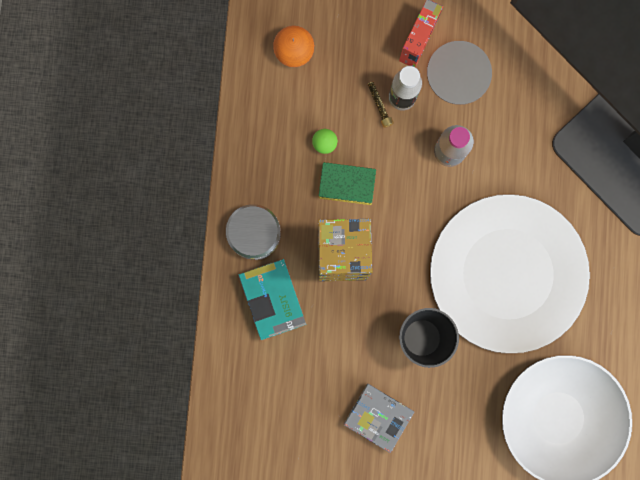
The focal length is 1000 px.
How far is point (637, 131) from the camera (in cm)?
150.5
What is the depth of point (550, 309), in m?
1.58
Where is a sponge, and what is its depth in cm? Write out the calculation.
Position in the image: (347, 183)
Opposite edges: (321, 180), (373, 186)
Apparent size = sqrt((373 - 321)^2 + (186 - 180)^2) = 52 px
Actual size ≈ 8.2 cm
Depth = focal length * actual size / apparent size = 1000 * 8.2 / 52 = 157.7 cm
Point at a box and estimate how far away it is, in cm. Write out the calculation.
Position in the image: (345, 249)
Opposite edges: (319, 250), (371, 249)
Apparent size = sqrt((371 - 319)^2 + (250 - 249)^2) = 52 px
Actual size ≈ 7.3 cm
Depth = focal length * actual size / apparent size = 1000 * 7.3 / 52 = 140.4 cm
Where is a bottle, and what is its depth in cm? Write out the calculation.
Position in the image: (405, 88)
Opposite edges: (392, 83), (418, 92)
Apparent size = sqrt((418 - 392)^2 + (92 - 83)^2) = 28 px
Actual size ≈ 4.3 cm
Depth = focal length * actual size / apparent size = 1000 * 4.3 / 28 = 153.6 cm
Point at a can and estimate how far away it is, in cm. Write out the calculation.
Position in the image: (253, 231)
Opposite edges: (234, 212), (272, 250)
Apparent size = sqrt((272 - 234)^2 + (250 - 212)^2) = 54 px
Actual size ≈ 8.5 cm
Depth = focal length * actual size / apparent size = 1000 * 8.5 / 54 = 157.4 cm
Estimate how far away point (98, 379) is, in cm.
251.3
